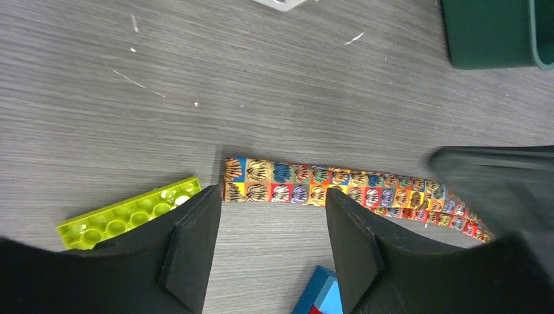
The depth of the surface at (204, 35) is eight inches.
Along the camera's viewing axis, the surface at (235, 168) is nine inches out.
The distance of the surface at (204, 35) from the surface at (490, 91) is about fourteen inches.
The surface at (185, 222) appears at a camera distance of four inches.
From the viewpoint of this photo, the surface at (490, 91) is fourteen inches away.
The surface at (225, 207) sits ten inches from the camera.
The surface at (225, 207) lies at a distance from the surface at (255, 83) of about four inches.
